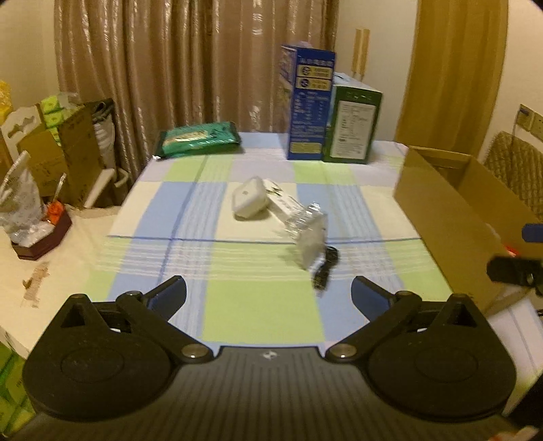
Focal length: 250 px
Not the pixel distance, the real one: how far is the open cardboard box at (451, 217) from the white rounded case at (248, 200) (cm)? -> ~33.1 cm
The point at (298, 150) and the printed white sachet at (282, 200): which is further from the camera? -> The point at (298, 150)
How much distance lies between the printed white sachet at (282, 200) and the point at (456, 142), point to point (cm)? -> ~82.8 cm
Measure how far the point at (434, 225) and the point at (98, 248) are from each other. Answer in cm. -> ~90.4 cm
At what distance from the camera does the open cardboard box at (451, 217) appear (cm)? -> ~32.2 cm
